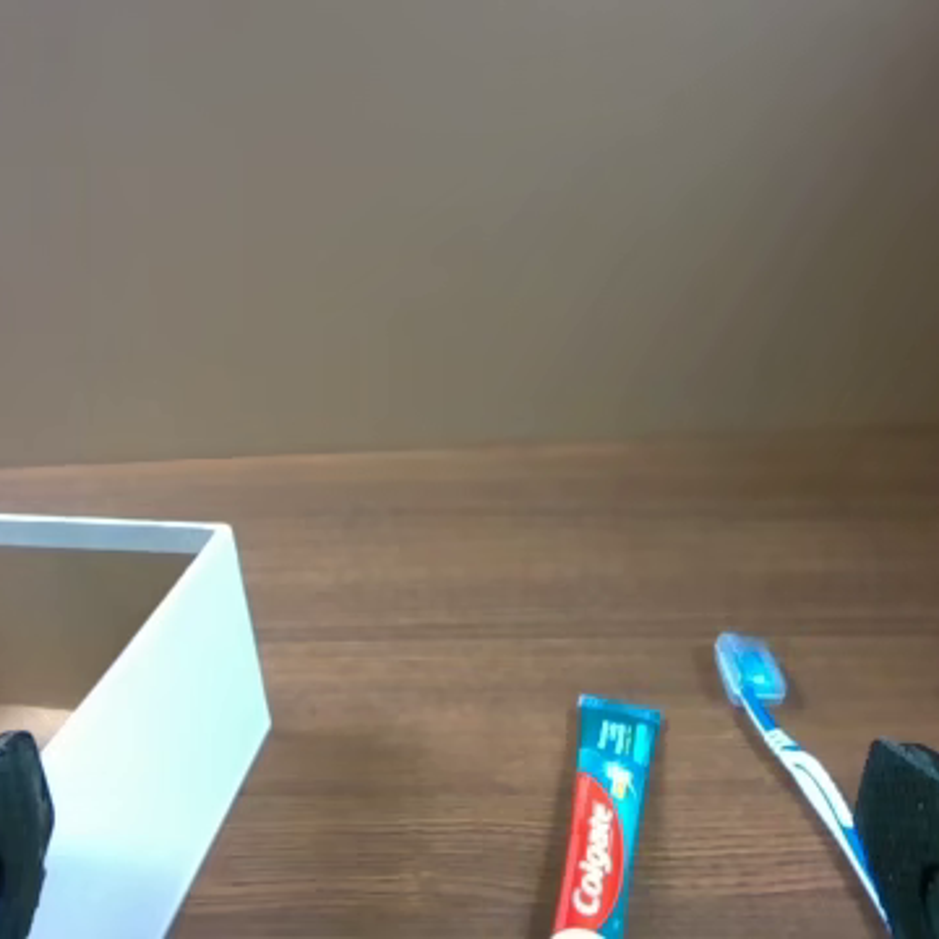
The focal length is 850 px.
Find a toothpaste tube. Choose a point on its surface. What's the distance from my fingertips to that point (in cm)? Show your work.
Where the fingertips would meet: at (472, 777), depth ≈ 9.5 cm
Toothpaste tube: at (619, 726), depth ≈ 34.8 cm
Forward = object depth - fingertip depth = 34.8 - 9.5 = 25.3 cm
Right of the fingertips ≈ 6.0 cm
Down from the fingertips ≈ 7.2 cm
Total distance = √(forward² + right² + down²) = √(25.3² + 6.0² + 7.2²) = 27.0 cm
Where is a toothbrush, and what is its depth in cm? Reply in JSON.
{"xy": [752, 676], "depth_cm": 37.2}
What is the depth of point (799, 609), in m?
0.432
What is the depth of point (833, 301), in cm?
59.1
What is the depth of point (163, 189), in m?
0.544
